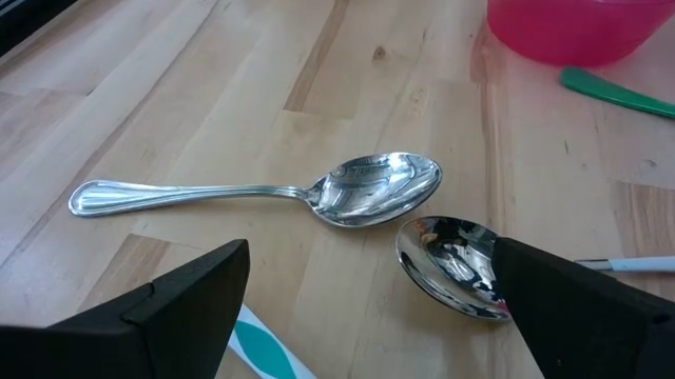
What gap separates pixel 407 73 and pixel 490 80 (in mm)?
53

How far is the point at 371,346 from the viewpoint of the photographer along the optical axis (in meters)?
0.131

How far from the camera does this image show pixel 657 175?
0.560ft

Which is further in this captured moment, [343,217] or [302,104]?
[302,104]

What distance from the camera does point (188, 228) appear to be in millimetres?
164

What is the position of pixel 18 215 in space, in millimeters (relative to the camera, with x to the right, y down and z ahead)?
(-164, 11, 172)

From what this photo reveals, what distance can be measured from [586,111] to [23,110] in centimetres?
35.1

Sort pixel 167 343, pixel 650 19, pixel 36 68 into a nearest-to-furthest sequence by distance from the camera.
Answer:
pixel 167 343 < pixel 650 19 < pixel 36 68

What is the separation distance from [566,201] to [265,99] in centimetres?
17.7

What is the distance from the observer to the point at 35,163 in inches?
7.57

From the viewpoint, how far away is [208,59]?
0.243m

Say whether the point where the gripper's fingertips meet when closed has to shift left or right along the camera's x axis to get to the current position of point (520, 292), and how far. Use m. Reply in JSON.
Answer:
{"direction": "right", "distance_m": 0.039}

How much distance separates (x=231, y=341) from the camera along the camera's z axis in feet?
0.412

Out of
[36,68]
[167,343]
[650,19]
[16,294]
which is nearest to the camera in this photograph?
[167,343]

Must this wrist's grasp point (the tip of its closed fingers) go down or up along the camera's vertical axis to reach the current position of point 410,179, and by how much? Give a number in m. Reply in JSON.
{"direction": "up", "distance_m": 0.025}

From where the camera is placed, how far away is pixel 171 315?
0.067 metres

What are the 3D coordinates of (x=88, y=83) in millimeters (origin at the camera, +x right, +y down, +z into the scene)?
(-174, -75, 233)

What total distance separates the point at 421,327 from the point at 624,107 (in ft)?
0.597

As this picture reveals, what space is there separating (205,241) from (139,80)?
14.4 cm

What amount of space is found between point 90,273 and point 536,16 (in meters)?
0.271

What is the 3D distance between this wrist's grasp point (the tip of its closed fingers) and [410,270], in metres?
0.028

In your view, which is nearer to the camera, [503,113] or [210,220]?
[210,220]

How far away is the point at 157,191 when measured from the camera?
173 millimetres

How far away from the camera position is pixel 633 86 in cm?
20.7

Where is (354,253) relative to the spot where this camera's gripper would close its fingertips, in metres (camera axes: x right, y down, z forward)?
(-0.004, 0.008, 0.044)

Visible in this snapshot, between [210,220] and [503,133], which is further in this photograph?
[503,133]

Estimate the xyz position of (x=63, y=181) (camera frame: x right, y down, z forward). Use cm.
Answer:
(-15.0, -0.6, 18.4)
